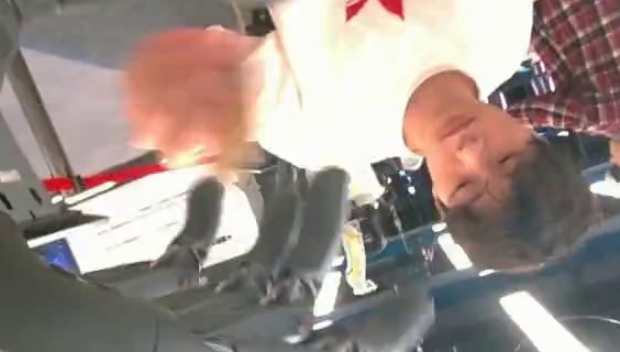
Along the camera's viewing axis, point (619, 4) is 171.8 cm out.
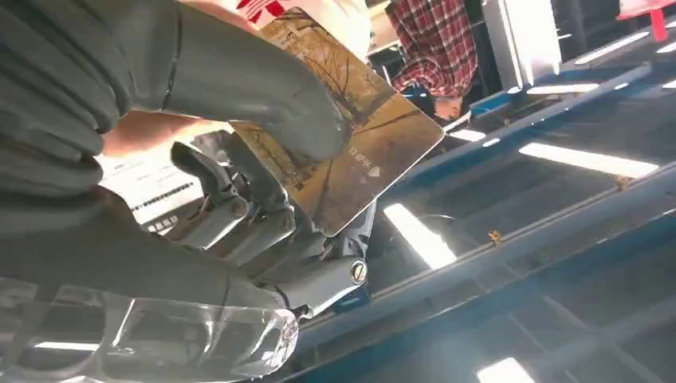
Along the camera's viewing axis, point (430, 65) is 201.9 cm out.
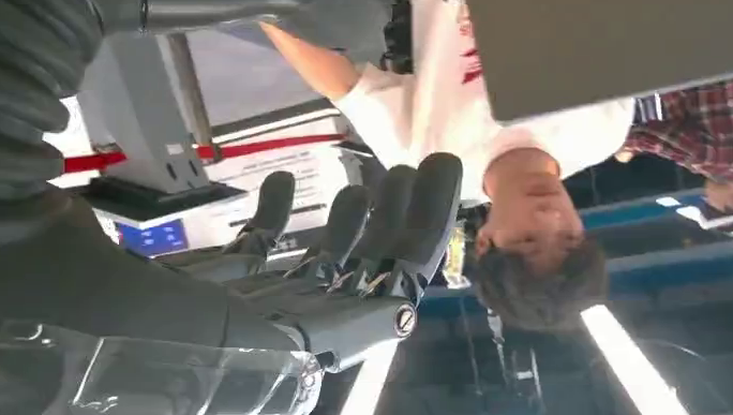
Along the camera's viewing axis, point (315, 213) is 888.9 cm out.
